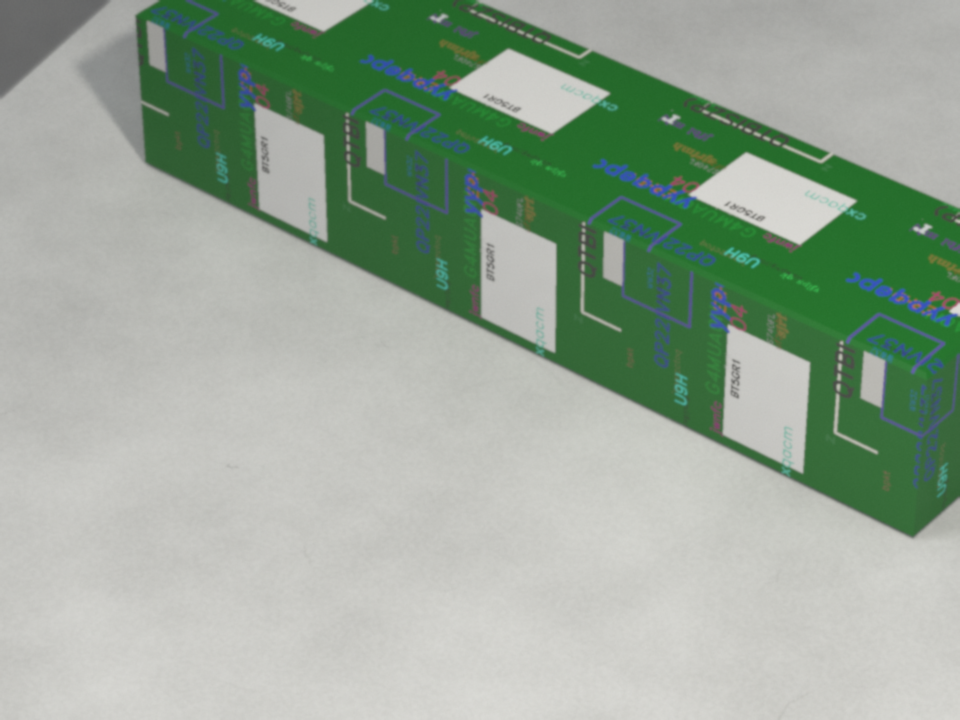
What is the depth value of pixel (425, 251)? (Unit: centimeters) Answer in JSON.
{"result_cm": 69.4}
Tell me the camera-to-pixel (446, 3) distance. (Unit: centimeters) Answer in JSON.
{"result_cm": 71.9}
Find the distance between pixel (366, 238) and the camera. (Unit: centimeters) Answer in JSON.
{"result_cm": 70.4}
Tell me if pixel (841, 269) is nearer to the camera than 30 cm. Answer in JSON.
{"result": false}
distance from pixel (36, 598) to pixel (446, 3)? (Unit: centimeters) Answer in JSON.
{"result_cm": 15.6}
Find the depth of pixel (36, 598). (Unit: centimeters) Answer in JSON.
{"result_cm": 63.3}
